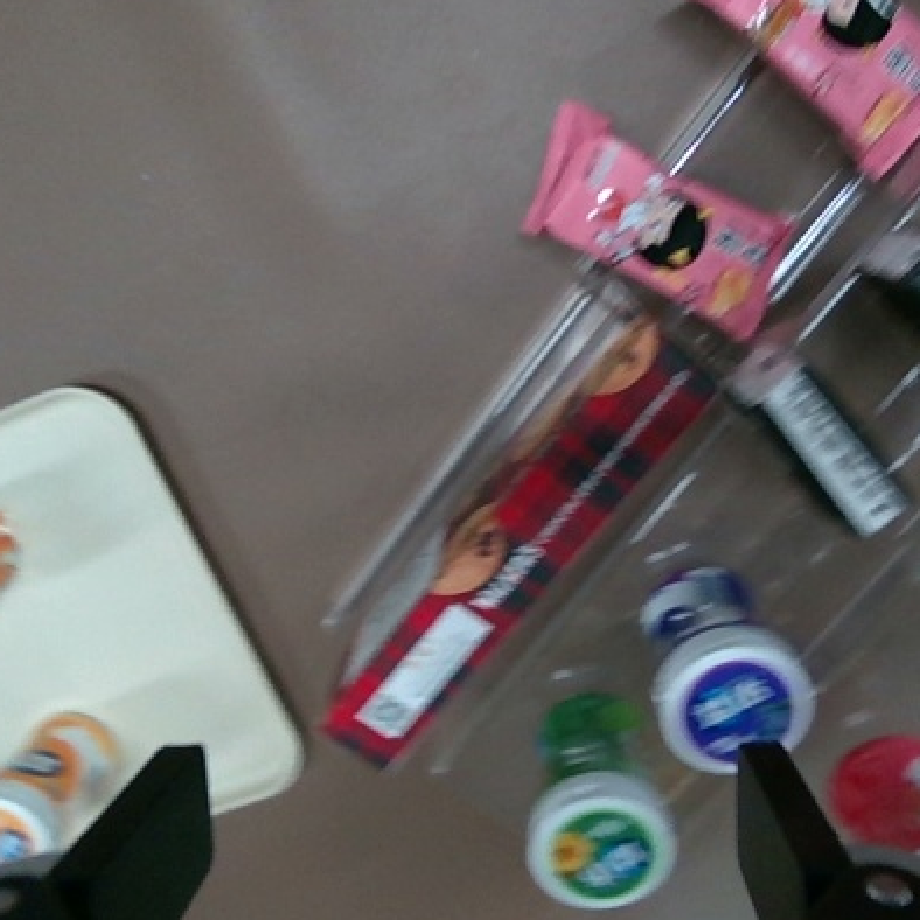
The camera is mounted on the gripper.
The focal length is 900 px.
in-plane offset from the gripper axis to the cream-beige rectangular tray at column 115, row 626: 23.6 cm left and 9.9 cm down.
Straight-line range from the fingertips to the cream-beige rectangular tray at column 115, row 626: 43.4 cm.
